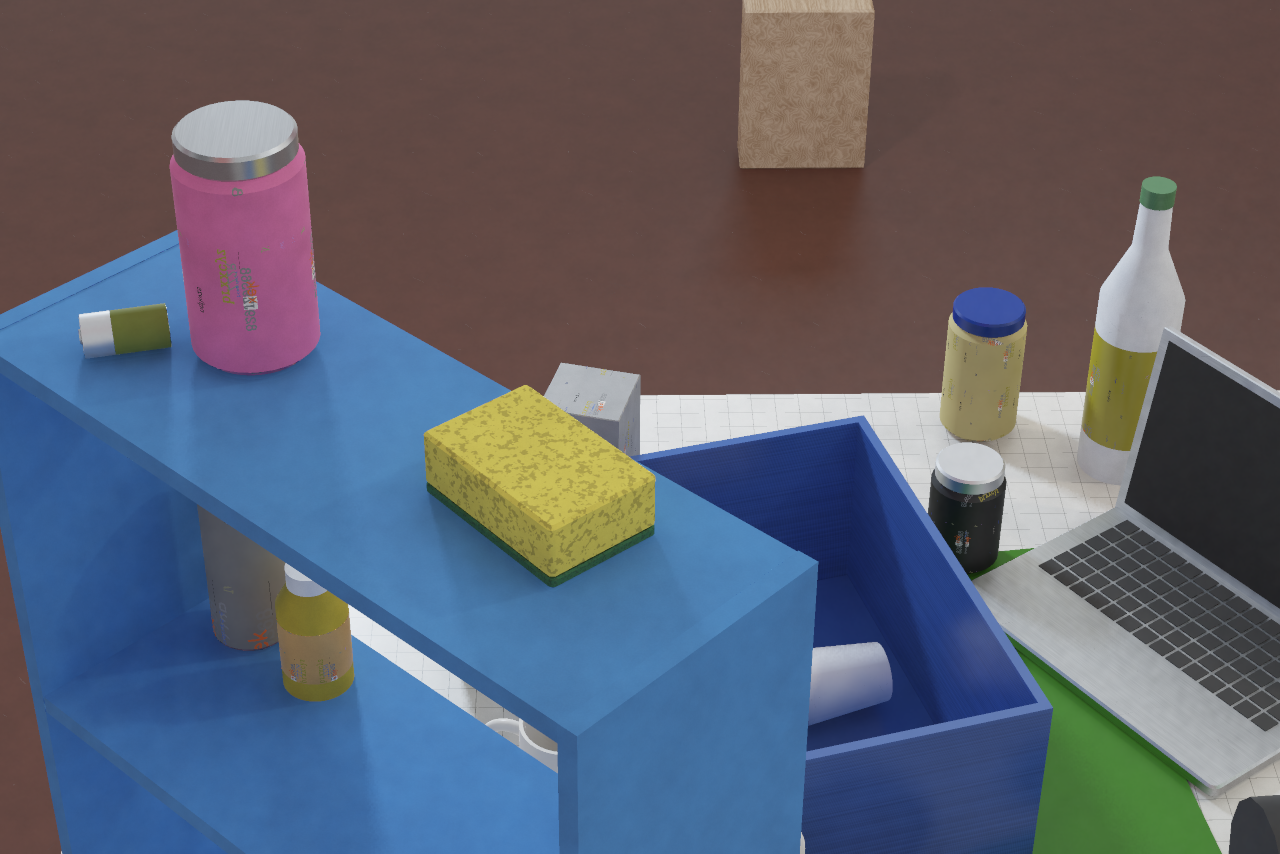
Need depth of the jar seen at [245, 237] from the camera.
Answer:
1.33 meters or so.
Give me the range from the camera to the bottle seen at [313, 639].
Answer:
About 1.55 meters from the camera.
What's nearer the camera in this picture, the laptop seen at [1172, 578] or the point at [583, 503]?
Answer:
The point at [583, 503], it seems.
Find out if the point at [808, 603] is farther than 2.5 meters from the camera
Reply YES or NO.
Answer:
NO
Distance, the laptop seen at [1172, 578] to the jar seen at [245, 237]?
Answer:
About 1.08 meters, straight-line.
